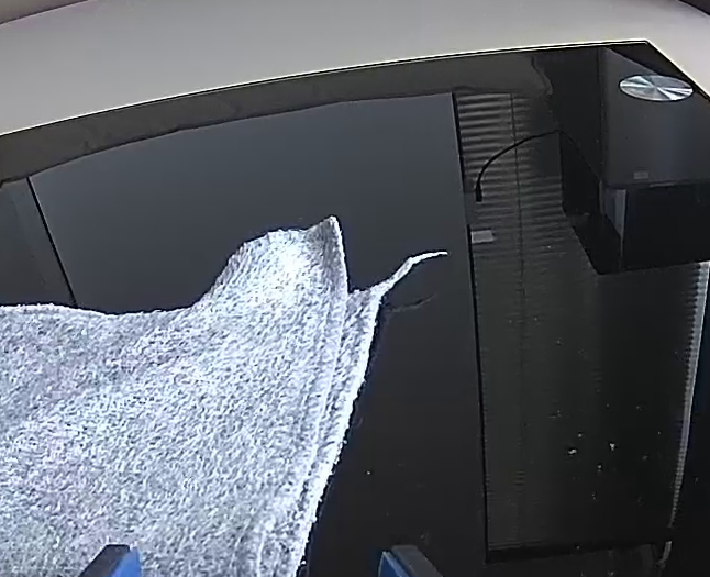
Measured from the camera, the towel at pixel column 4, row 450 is 8.4 in away.
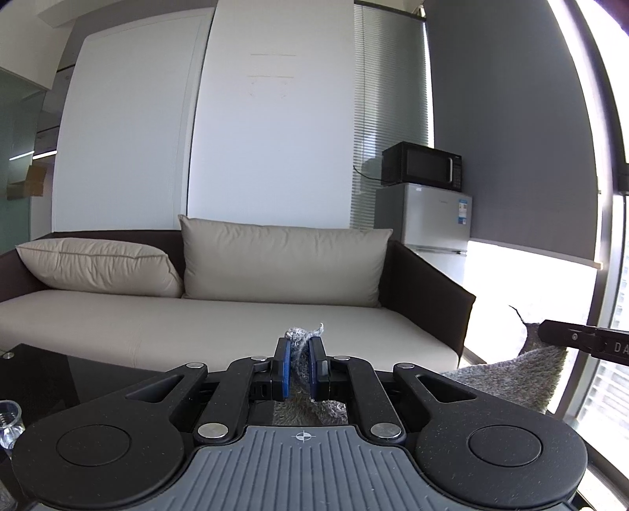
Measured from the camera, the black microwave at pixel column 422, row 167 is 60.9 in away.
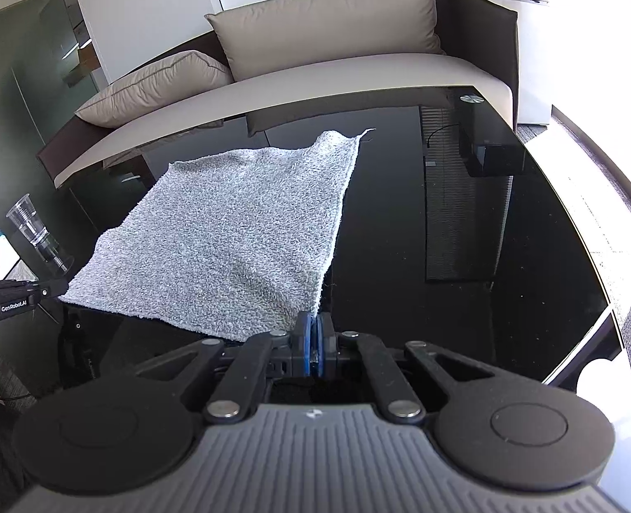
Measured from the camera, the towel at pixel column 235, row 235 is 10.0 in away.
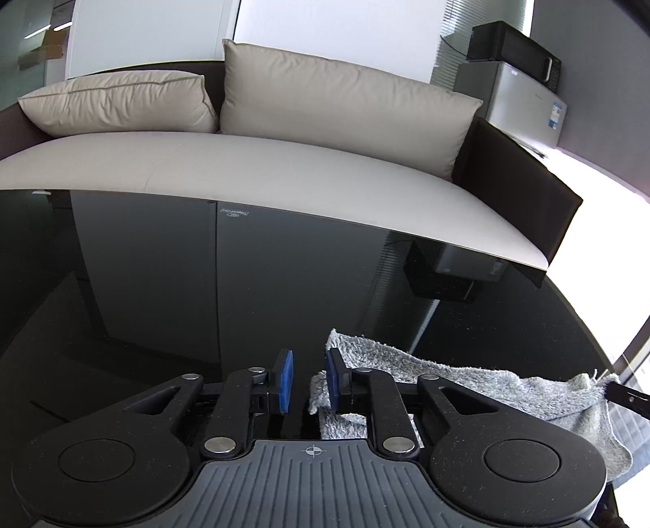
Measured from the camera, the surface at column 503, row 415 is 2.5 in away.
